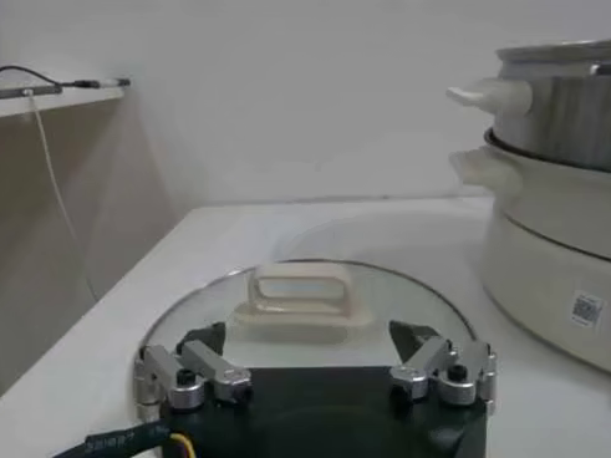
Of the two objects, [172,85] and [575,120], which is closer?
[575,120]

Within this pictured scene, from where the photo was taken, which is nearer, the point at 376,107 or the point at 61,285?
the point at 376,107

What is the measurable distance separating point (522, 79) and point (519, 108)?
0.88 inches

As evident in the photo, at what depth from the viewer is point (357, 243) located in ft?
1.765

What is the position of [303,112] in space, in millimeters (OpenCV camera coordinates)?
(-5, -186, 658)

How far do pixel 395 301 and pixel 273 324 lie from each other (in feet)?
0.425

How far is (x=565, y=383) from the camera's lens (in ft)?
0.975

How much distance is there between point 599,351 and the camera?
0.954ft

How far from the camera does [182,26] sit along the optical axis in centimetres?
63.0

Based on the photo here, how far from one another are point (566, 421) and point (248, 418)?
0.760 ft

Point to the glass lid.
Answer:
(309, 362)

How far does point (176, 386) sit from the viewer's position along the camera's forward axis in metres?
0.157

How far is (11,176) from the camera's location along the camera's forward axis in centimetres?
76.1

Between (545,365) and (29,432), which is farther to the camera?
(545,365)

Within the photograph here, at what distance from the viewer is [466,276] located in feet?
1.457

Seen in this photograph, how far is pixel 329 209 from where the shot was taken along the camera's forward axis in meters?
0.658

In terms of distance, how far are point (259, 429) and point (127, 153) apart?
68.5 centimetres

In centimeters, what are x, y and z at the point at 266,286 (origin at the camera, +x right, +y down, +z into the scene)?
(-3.3, 4.9, 34.6)
